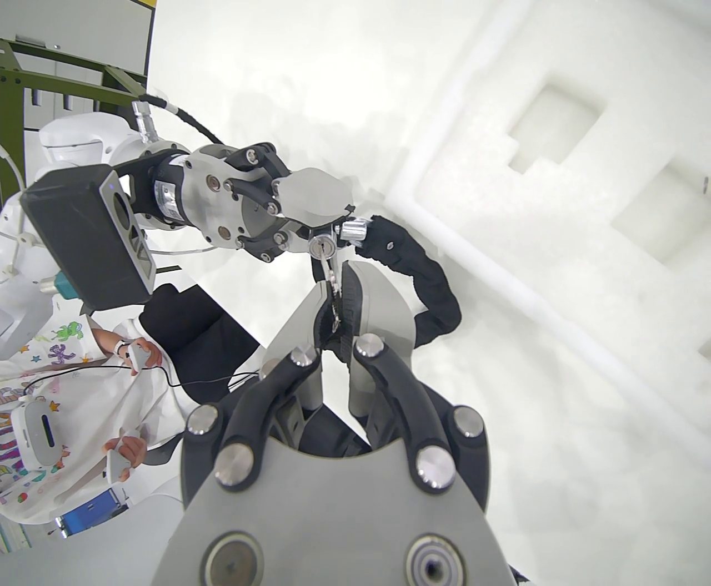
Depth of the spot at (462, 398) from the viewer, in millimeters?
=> 275
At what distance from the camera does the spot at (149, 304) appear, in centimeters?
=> 83.1
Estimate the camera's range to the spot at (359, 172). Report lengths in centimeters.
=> 27.4
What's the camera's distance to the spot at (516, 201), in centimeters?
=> 18.1
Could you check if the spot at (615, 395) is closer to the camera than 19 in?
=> Yes
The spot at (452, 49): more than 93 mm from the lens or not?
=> Yes
